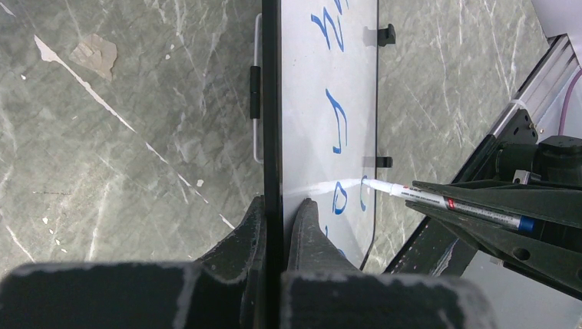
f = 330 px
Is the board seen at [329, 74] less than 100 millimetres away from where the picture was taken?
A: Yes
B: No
B: No
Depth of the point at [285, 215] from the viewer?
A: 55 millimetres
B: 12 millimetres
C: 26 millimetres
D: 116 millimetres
D: 116 millimetres
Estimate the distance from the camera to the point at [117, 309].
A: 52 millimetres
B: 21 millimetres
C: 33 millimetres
C: 33 millimetres
